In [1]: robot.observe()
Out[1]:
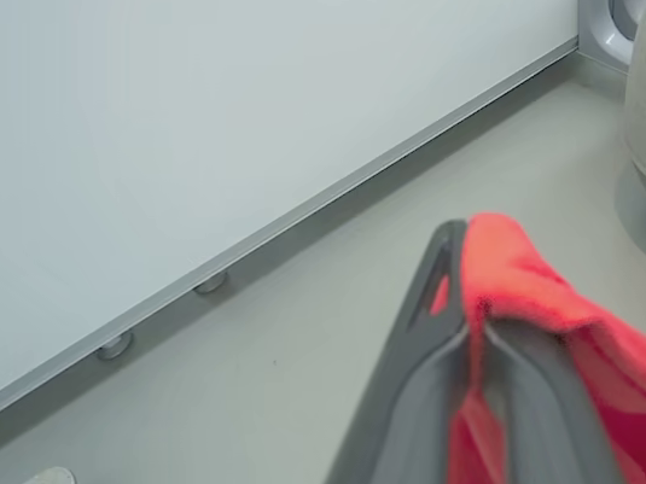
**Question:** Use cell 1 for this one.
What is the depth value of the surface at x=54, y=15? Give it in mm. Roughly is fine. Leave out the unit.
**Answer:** 442

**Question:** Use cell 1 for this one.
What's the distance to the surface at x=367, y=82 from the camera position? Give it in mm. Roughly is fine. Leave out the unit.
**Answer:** 597

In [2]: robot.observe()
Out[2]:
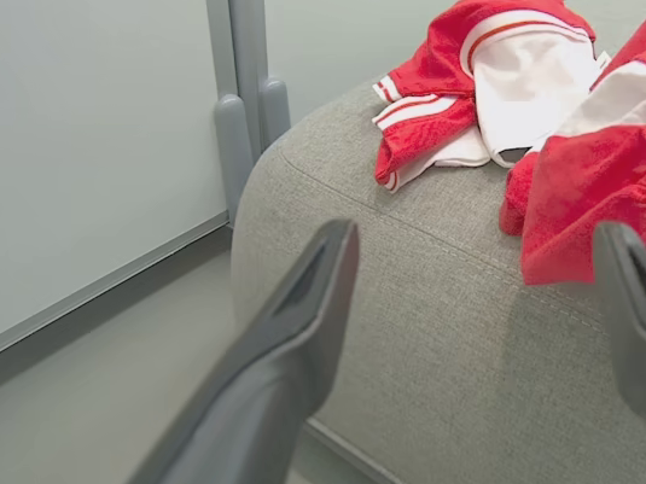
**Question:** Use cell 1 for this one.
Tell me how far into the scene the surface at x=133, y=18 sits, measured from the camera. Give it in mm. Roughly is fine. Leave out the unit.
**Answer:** 466

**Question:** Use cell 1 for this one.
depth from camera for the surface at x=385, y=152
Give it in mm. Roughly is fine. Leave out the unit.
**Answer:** 663

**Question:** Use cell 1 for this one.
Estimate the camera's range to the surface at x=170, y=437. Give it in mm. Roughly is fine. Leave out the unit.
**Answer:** 604

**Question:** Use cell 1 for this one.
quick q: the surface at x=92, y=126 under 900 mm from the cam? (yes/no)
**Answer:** Yes

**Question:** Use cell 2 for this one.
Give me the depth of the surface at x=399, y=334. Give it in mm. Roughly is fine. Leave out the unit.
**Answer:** 391

